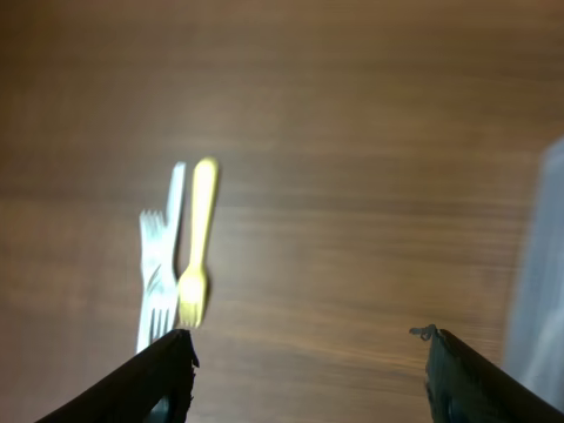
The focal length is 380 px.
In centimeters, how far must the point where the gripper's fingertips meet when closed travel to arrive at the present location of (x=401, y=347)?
27.3

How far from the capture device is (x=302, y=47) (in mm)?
390

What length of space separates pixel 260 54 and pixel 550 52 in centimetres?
28.5

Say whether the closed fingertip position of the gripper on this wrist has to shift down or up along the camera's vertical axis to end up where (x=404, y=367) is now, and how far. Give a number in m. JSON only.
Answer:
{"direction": "down", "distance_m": 0.105}

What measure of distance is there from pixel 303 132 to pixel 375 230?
12.0 cm

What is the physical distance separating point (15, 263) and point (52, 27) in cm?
26.4

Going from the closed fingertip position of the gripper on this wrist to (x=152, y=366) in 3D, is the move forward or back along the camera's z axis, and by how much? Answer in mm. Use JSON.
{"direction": "back", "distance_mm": 20}

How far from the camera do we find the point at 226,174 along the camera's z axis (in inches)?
15.18

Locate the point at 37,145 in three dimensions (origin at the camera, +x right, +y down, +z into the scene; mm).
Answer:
(-262, -71, 429)

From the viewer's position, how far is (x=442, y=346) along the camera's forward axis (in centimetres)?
8.3

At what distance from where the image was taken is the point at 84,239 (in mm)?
404

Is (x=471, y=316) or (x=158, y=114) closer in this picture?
(x=471, y=316)

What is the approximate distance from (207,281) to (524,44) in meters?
0.384

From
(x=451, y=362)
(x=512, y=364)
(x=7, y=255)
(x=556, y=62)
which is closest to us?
(x=451, y=362)

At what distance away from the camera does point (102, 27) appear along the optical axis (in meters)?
0.437

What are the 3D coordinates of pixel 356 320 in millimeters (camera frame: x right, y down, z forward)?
(68, 99, 344)

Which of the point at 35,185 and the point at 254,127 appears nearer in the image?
the point at 254,127

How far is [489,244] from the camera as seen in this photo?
331 mm

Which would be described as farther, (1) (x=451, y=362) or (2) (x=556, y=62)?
(2) (x=556, y=62)

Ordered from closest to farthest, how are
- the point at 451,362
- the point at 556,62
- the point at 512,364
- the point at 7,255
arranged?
the point at 451,362, the point at 512,364, the point at 556,62, the point at 7,255

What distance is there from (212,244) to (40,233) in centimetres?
18.5

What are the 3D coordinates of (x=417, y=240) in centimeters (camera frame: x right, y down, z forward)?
(12.6, 2.7, 34.3)

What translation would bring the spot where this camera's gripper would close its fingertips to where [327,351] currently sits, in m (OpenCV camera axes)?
(0.035, 0.094, 0.250)

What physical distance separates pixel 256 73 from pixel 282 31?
0.173 ft

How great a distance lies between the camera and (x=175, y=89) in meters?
0.409

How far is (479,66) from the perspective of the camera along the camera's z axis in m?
0.354

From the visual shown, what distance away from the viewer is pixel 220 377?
0.359 meters
